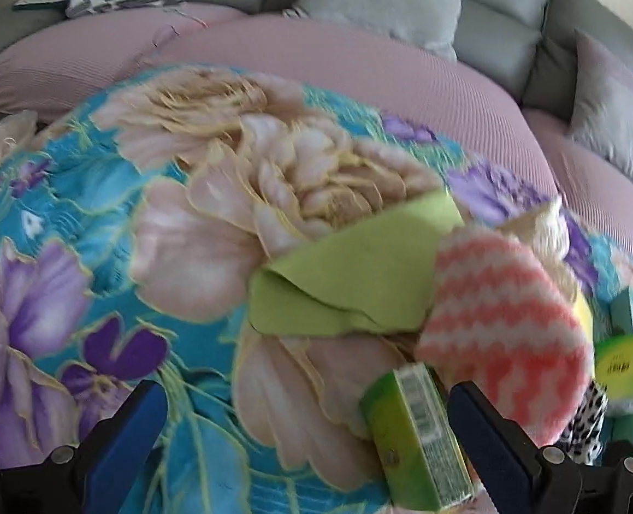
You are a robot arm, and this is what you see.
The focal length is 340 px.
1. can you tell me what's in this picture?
a gripper is over a bright flower-patterned fabric with a few cloths and small packages on it, and a pink and grey sofa with cushions is behind it.
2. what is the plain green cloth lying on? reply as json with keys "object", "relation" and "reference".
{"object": "green cloth", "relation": "on", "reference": "floral fabric"}
3. Measure the straight-line distance from point (131, 184) to the floral blanket at (50, 218).
69 millimeters
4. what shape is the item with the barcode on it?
it's a rectangular box shape.
5. Tell me the distance from the camera to the floral blanket at (50, 218).
187 millimeters
